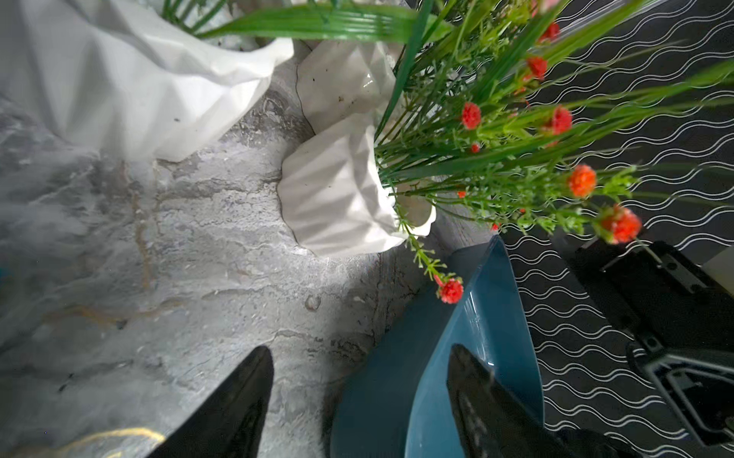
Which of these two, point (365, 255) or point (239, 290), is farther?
point (365, 255)

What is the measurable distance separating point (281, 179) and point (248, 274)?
0.214 ft

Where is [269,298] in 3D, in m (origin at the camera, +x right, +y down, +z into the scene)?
(-0.058, 0.048, 0.162)

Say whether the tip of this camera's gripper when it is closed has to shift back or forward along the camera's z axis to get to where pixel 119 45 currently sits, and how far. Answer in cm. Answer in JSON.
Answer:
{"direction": "back", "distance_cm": 2.3}

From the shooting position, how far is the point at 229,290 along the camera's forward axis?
144mm

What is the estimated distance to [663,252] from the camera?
0.225 meters

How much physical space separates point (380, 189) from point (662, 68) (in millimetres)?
814

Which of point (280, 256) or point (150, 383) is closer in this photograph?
point (150, 383)

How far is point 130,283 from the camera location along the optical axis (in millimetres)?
113

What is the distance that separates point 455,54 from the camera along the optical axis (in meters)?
0.117

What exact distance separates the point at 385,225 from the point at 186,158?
0.381 feet

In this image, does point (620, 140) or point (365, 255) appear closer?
point (365, 255)

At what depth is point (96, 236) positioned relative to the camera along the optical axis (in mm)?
108

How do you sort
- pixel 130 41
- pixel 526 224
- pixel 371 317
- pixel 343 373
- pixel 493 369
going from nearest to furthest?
1. pixel 130 41
2. pixel 526 224
3. pixel 343 373
4. pixel 371 317
5. pixel 493 369

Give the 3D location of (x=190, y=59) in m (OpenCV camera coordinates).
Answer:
(-0.052, -0.045, 0.078)

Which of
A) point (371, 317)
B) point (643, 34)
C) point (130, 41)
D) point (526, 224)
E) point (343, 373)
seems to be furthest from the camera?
point (643, 34)

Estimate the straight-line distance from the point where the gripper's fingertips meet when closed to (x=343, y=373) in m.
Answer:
0.118

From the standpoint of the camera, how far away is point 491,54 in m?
0.115

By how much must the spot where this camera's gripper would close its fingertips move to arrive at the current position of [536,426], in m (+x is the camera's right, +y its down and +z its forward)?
(0.041, -0.005, -0.035)

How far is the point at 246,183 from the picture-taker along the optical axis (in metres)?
0.165

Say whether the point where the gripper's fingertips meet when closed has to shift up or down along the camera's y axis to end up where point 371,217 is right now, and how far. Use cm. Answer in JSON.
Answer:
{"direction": "up", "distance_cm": 5.1}

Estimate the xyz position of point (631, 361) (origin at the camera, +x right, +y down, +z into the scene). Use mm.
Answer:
(238, 119, 226)

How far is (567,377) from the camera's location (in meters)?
0.607

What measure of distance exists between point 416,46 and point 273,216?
0.126m

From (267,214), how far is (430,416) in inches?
9.83

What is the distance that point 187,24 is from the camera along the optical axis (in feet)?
0.294

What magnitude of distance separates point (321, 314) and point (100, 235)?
12.9cm
